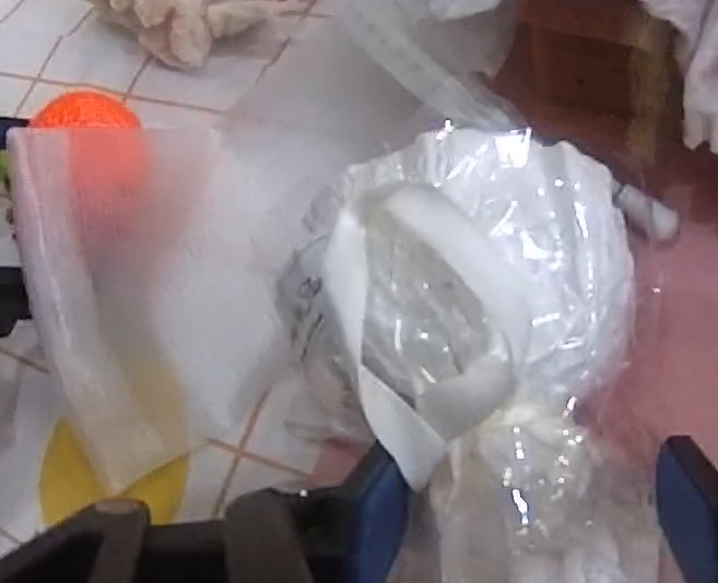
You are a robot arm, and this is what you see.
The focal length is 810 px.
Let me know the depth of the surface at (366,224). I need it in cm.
~14.2 centimeters
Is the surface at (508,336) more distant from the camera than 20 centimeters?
nope
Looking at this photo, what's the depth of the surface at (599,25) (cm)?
~16.1 centimeters
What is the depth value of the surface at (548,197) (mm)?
~142 millimeters
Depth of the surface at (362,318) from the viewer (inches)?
~5.3 inches
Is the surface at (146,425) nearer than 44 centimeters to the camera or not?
yep
